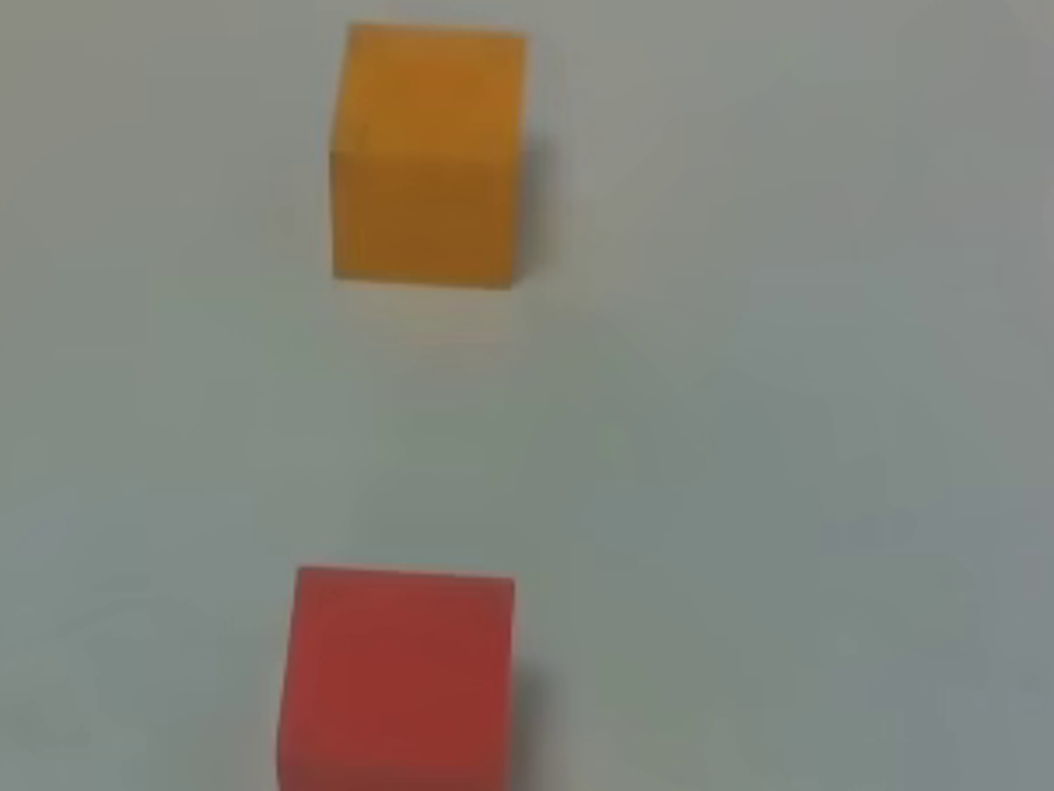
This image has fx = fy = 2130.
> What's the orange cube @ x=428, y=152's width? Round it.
About 4 cm.
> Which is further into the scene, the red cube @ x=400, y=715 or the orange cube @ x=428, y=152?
Probably the orange cube.
